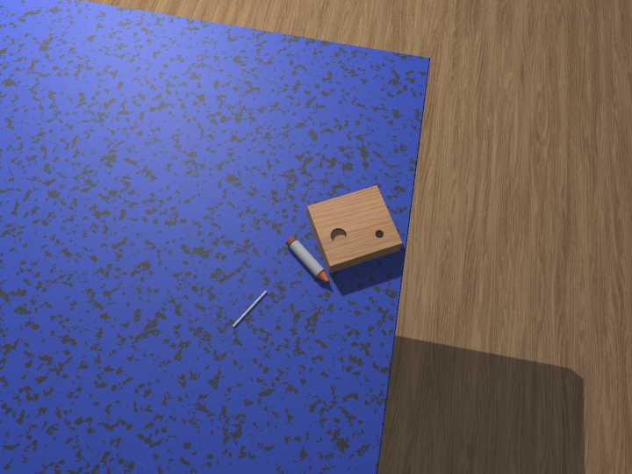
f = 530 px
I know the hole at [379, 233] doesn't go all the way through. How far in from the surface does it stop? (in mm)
About 13 mm

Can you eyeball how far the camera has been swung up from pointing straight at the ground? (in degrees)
About 23°

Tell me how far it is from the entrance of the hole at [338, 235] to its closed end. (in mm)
About 8 mm

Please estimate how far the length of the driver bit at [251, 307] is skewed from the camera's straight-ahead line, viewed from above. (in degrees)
About 36°

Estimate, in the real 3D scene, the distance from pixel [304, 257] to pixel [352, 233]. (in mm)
About 84 mm

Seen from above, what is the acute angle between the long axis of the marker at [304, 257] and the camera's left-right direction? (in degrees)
About 49°

